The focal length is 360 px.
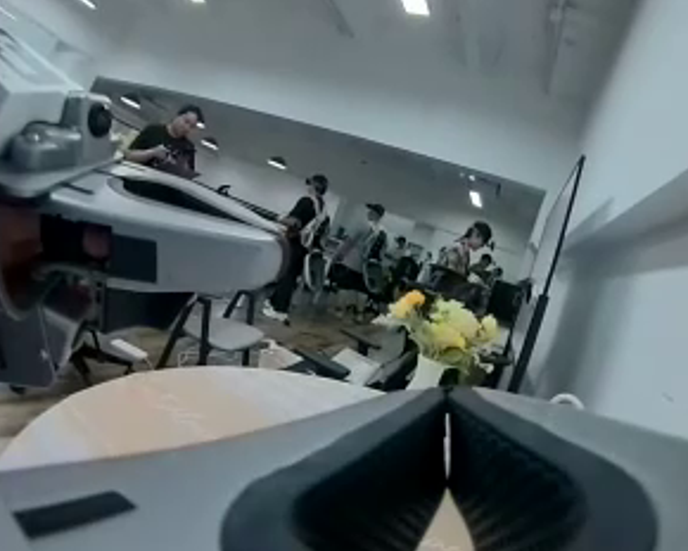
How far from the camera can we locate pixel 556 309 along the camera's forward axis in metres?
2.412

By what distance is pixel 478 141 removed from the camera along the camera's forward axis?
292.7 centimetres

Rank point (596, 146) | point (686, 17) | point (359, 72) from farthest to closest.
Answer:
point (359, 72), point (596, 146), point (686, 17)

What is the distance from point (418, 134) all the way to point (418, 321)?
290.8 centimetres

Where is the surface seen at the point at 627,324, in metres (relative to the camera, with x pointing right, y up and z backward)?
(0.951, -0.205, -0.991)

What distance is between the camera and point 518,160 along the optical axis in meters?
2.764

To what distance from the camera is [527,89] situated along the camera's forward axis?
2.729 metres

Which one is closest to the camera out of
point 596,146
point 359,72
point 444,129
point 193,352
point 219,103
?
point 596,146

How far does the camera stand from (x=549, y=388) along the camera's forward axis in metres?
1.897

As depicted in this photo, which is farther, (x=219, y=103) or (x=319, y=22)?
(x=219, y=103)

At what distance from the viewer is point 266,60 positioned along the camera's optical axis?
402.1 cm

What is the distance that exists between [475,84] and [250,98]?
8.740 feet

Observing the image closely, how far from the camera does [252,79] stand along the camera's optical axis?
13.438 feet

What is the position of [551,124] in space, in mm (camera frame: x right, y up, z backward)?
(1805, 1334, -2632)

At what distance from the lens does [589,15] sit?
156.2cm

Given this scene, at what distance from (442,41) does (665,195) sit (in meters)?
3.104

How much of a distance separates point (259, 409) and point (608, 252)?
5.316 feet

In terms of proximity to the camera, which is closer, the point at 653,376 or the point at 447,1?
the point at 653,376

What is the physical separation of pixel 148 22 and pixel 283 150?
347.6cm

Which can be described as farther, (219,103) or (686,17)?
(219,103)

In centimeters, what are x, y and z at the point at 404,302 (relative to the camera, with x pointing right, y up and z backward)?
(11.7, -5.6, -71.0)

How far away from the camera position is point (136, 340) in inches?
95.19

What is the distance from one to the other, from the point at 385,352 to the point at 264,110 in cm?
327.8
